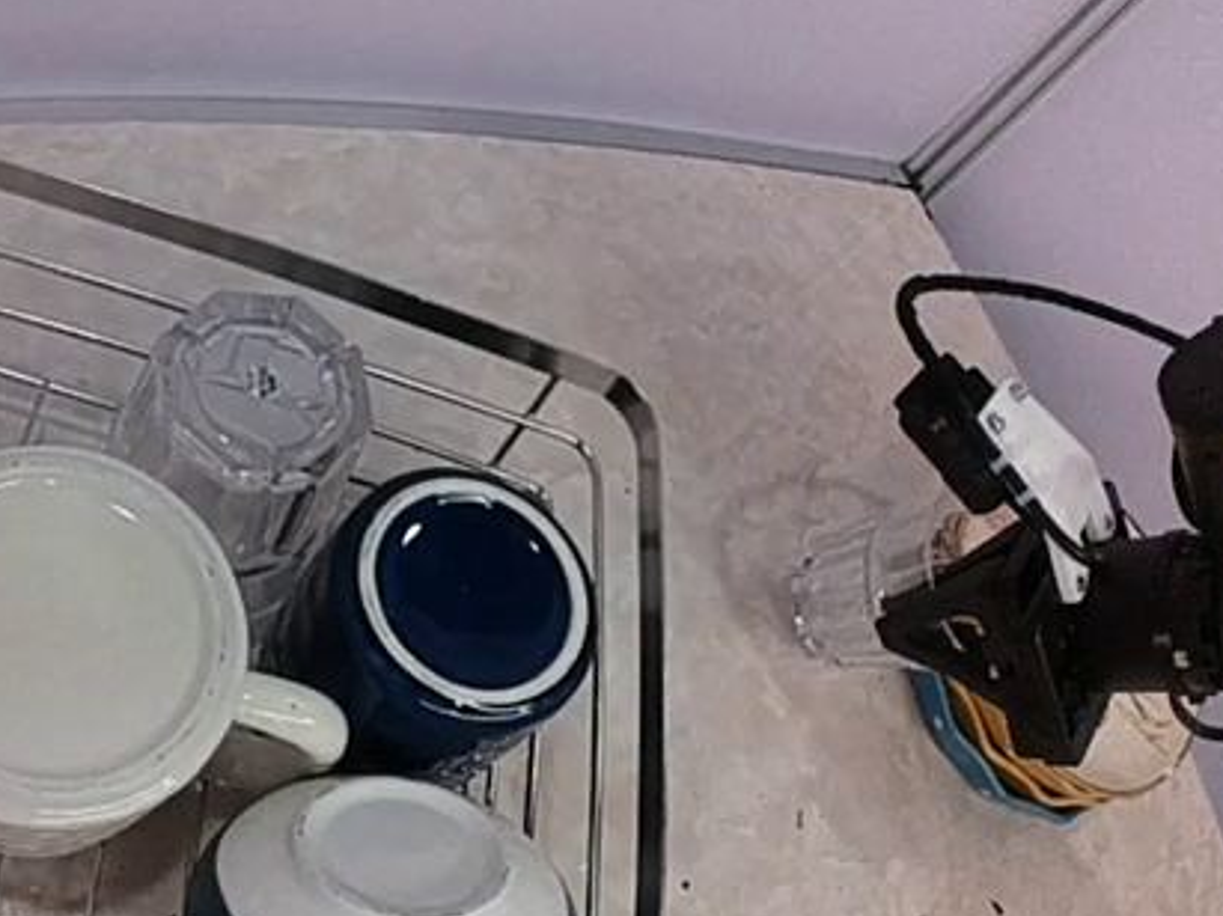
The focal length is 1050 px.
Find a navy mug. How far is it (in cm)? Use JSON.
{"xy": [441, 617], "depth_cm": 28.8}
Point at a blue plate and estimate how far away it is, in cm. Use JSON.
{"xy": [1048, 816], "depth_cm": 48.8}
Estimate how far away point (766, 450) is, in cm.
54.8
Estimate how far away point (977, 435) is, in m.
0.324
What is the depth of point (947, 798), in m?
0.493
